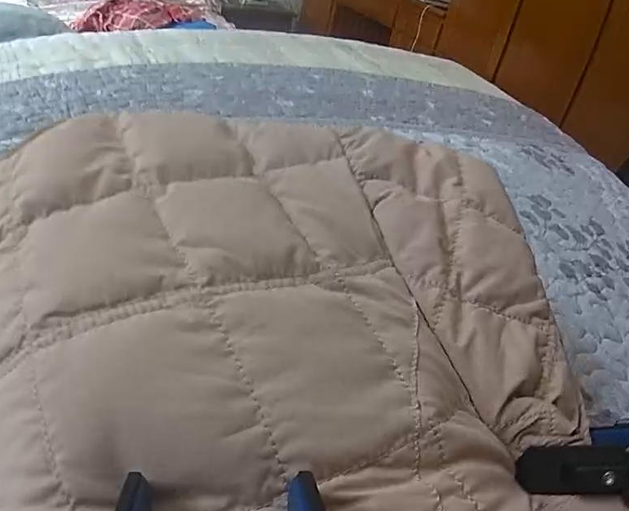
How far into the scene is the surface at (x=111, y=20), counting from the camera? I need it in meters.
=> 1.418m
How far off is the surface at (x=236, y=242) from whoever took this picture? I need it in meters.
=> 0.174m
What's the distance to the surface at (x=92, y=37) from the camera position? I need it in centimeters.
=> 61.2cm
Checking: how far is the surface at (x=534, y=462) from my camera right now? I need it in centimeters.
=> 16.2cm
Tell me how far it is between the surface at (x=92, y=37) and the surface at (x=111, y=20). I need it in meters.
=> 0.988m
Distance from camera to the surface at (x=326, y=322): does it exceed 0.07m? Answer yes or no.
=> yes
